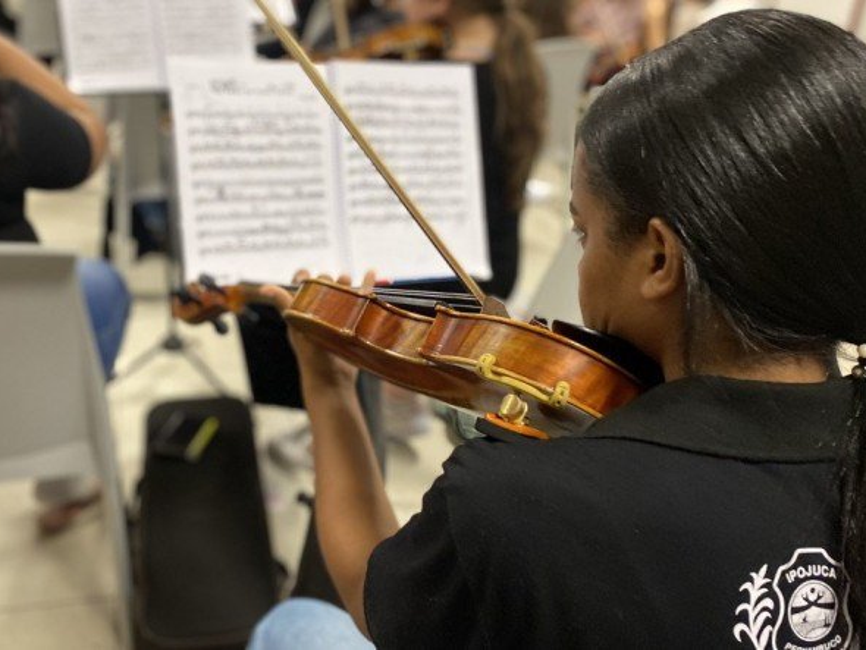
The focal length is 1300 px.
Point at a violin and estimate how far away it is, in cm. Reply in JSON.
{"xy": [455, 352], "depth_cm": 124.2}
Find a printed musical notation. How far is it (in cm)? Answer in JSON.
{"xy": [320, 175], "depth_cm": 178.3}
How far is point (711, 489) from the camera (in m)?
0.988
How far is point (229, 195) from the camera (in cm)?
173.0
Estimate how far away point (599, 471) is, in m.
0.989
